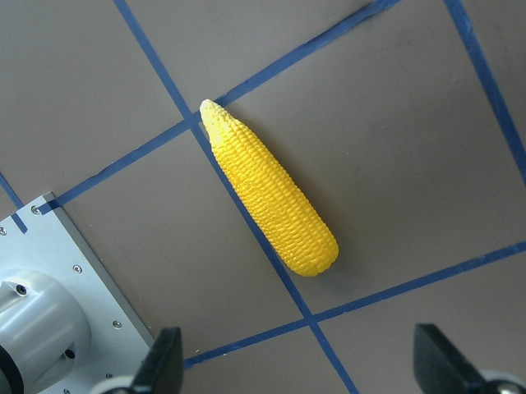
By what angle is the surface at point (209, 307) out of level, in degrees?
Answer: 0
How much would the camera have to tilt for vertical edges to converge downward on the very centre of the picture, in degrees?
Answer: 22
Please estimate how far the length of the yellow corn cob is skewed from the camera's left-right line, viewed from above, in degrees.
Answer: 52
